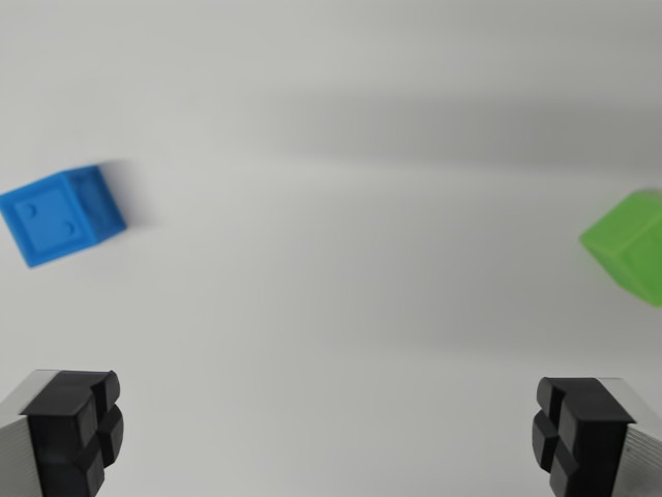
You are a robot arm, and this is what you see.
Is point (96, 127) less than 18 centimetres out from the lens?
nope
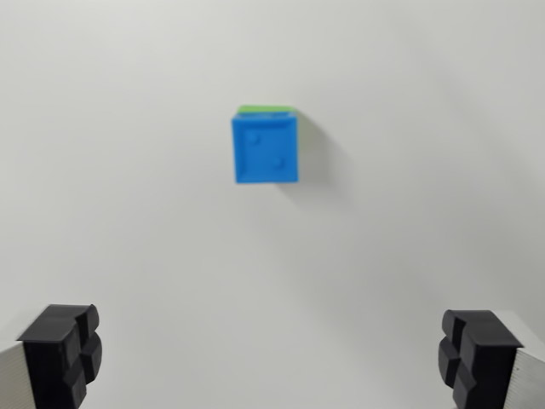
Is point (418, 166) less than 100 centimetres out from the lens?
yep
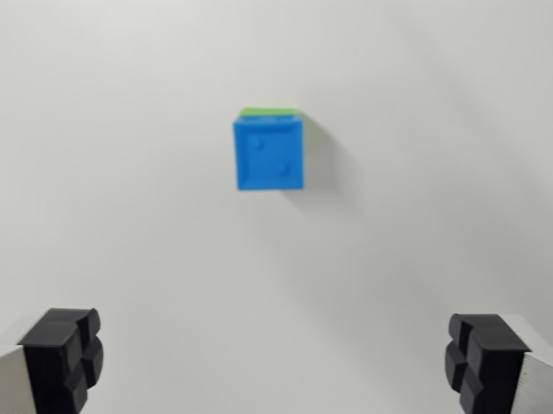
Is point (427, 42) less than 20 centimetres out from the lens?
nope
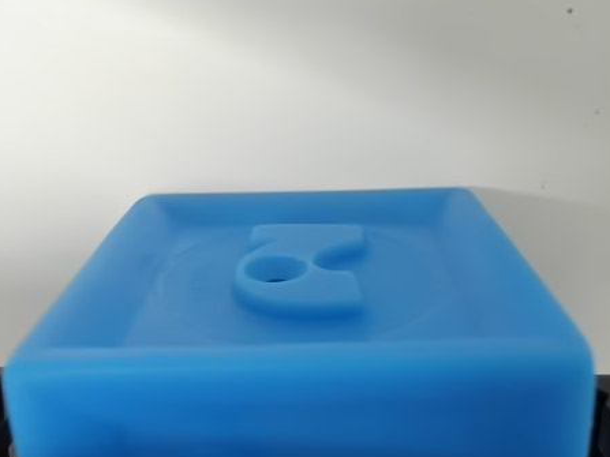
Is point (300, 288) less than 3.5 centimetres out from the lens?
nope
